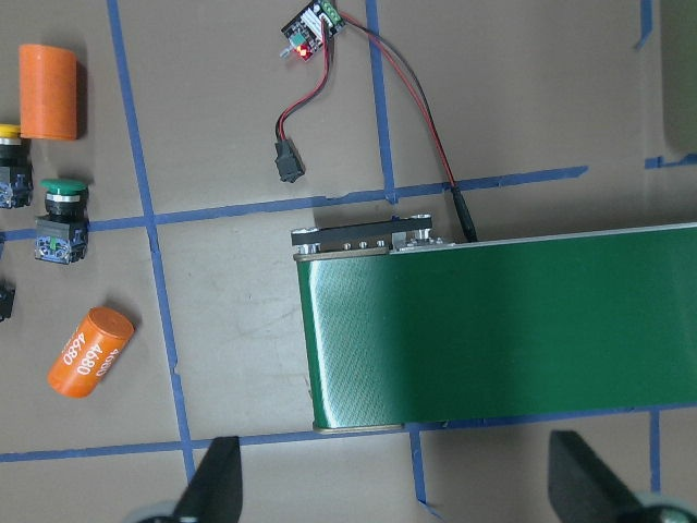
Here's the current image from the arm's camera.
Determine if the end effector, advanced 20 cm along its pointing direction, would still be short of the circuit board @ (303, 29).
yes
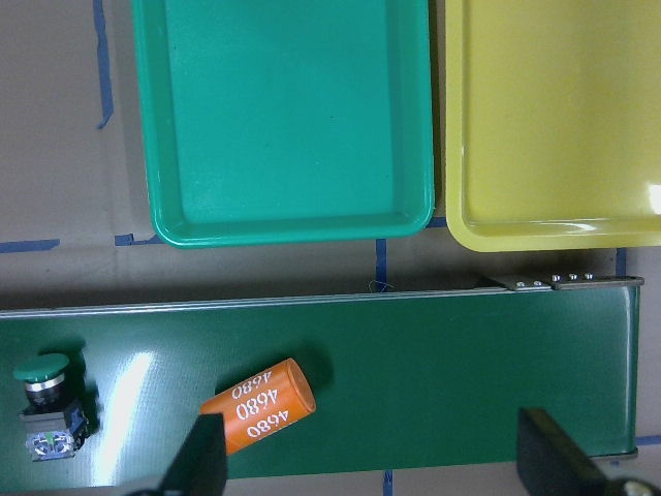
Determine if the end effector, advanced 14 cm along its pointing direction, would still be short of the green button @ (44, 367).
yes
